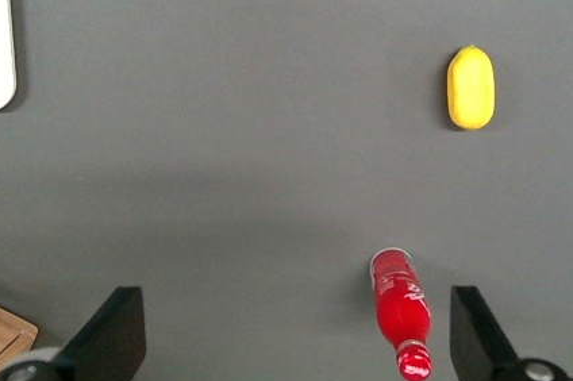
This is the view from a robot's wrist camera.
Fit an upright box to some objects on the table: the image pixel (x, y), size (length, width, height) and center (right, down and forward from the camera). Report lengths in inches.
yellow lemon: [470, 74], [3.3, 1.7, 2.0], [7.4, -4.2, 20.9] in

